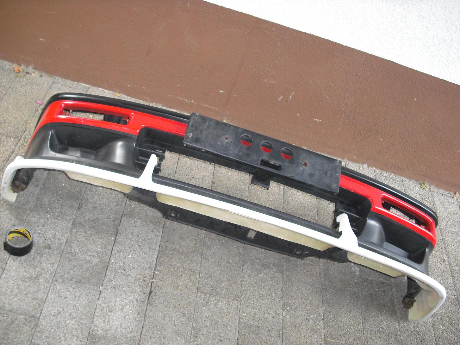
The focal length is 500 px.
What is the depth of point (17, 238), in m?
1.655
